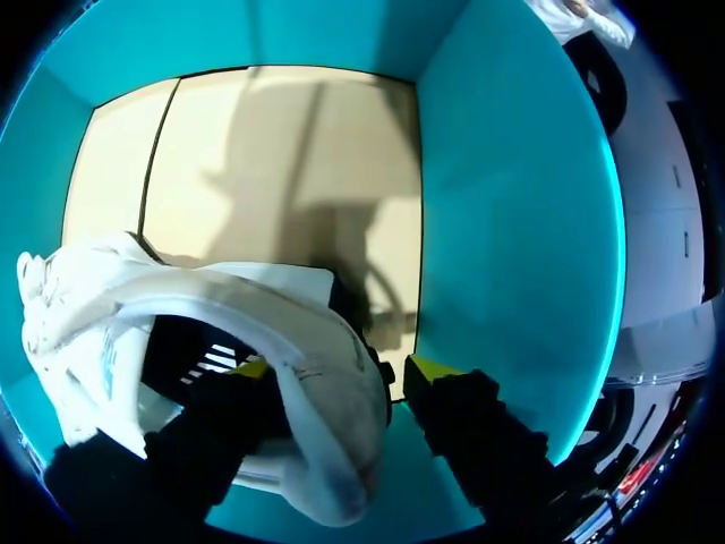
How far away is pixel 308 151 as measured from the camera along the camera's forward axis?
0.486ft

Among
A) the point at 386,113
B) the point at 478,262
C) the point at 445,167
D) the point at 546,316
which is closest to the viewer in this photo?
the point at 546,316

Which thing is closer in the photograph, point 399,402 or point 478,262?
point 478,262

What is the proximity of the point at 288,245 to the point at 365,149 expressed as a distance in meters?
0.087

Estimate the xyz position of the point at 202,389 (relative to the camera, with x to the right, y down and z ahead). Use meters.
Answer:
(-0.050, 0.039, 0.060)

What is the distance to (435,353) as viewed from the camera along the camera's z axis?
0.142m

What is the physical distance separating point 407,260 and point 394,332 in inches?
2.05

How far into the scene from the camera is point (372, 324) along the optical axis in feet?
0.531

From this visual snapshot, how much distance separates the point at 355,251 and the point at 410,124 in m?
0.113

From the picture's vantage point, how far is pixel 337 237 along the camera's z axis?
0.509 ft

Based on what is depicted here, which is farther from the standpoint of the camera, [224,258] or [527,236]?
[224,258]

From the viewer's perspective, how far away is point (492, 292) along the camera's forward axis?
97 mm

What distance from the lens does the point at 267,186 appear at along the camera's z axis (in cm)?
14.4

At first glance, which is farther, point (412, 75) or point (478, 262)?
point (412, 75)

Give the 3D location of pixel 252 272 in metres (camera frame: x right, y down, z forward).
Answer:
(-0.059, 0.001, 0.129)

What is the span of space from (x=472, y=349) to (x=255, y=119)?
0.665 ft

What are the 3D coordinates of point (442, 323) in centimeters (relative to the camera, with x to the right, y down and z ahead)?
(5.3, 3.2, 13.8)

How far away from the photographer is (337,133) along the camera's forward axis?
5.95 inches

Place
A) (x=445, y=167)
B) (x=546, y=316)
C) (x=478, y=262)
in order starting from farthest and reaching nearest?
(x=445, y=167)
(x=478, y=262)
(x=546, y=316)

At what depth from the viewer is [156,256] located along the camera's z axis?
0.421 feet

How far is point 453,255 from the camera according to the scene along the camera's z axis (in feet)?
0.422

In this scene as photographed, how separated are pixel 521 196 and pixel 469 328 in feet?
0.228

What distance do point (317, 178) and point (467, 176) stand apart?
0.309ft
